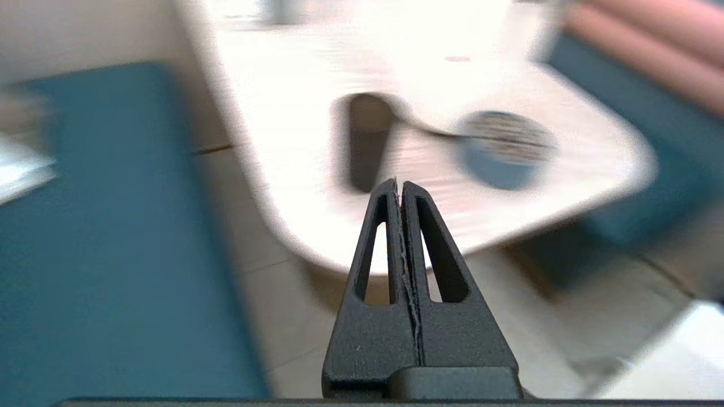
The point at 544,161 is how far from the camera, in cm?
51.8 cm
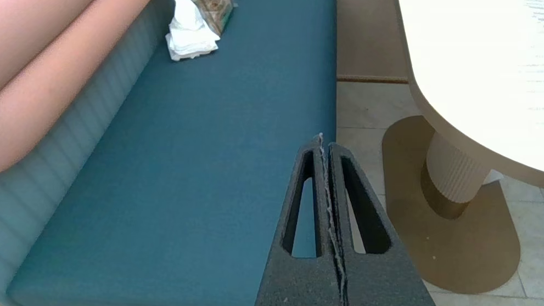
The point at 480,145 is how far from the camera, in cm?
33.2 cm
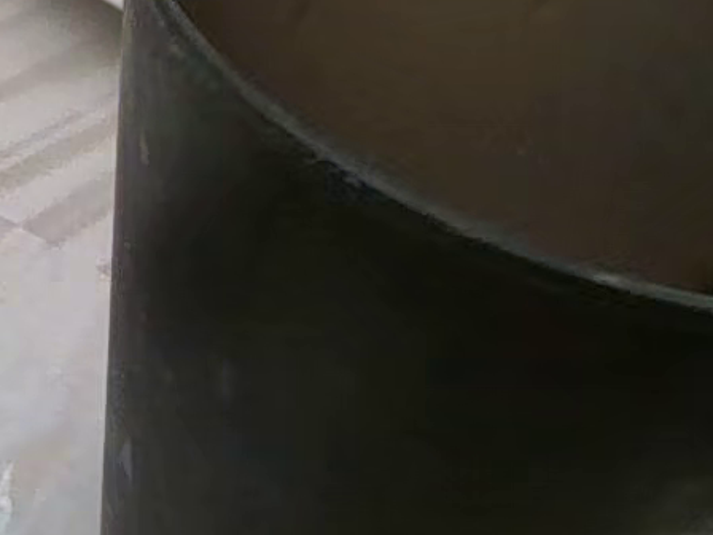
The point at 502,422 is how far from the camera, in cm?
7.8 cm
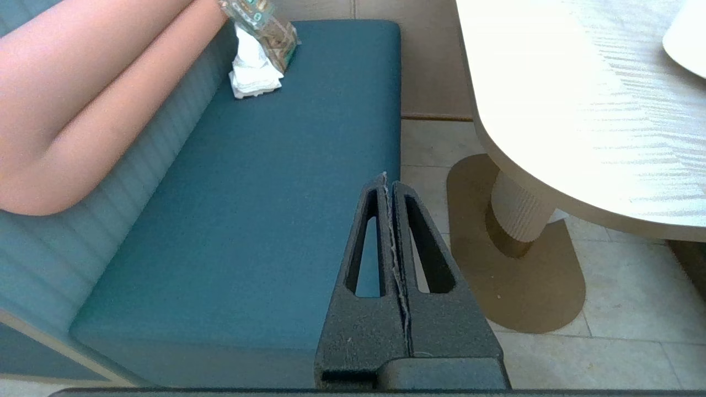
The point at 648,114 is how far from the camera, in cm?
40.8 cm
